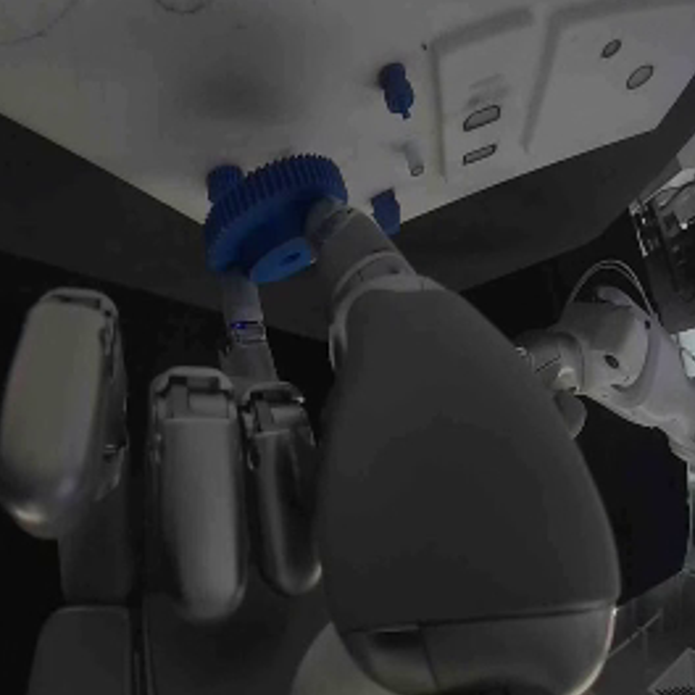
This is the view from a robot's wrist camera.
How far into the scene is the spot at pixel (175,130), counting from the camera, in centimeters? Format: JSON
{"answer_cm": 13.7}
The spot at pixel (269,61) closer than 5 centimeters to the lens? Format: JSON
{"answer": false}
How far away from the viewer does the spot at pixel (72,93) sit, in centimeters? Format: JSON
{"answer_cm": 9.6}
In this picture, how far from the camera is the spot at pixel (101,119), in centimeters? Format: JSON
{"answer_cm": 11.3}
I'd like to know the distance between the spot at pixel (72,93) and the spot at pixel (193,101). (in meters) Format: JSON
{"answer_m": 0.051}
